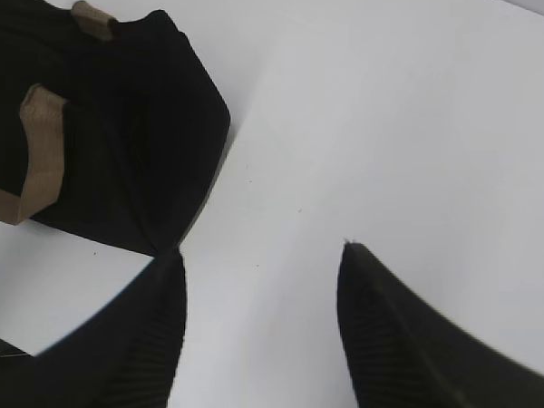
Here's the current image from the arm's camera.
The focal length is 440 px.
(1) If I drew a straight line from pixel (x=299, y=245) to pixel (x=170, y=271), how long would it be? Answer in cm. Just the number.
Solution: 32.7
(2) Where in the image do you see the bag, and how far from the camera (in cm)?
Solution: (x=131, y=125), 29.2 cm
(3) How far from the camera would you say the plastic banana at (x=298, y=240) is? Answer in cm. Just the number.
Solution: No plastic banana visible.
